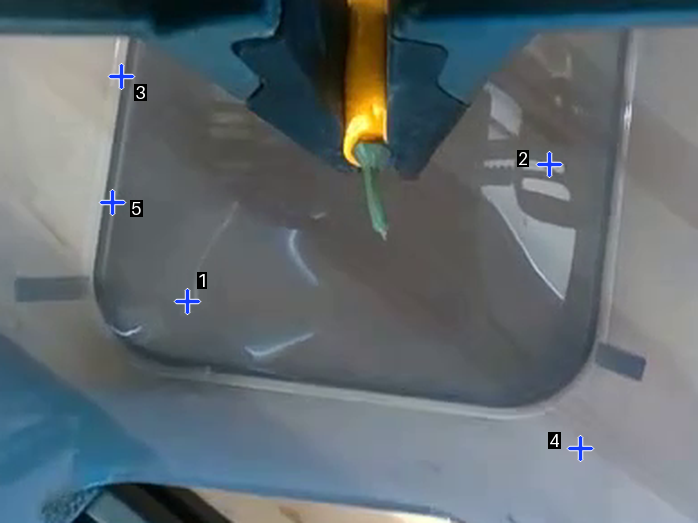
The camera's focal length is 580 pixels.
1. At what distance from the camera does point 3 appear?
148 millimeters.
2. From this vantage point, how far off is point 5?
148 millimeters.
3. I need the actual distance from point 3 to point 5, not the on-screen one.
31 millimeters.
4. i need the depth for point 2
137 millimeters.
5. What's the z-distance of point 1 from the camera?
146 millimeters.
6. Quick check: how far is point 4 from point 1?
100 millimeters.
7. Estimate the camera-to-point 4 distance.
135 millimeters.
